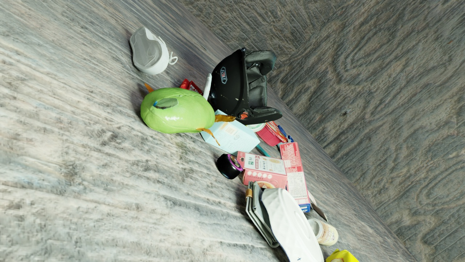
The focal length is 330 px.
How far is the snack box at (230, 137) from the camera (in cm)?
88.1
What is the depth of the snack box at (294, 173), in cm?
95.3
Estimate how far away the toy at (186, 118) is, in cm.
71.0
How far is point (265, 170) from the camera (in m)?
0.826
